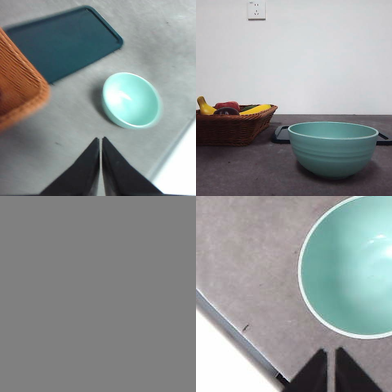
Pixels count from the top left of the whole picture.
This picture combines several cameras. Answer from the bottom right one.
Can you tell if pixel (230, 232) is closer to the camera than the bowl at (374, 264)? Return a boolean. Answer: false
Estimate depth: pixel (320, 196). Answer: 37.2 centimetres
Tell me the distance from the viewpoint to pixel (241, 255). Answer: 39.6 centimetres
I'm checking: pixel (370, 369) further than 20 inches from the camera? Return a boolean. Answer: false
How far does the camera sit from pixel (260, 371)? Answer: 35.0 centimetres
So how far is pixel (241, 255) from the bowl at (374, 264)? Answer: 15.1 centimetres
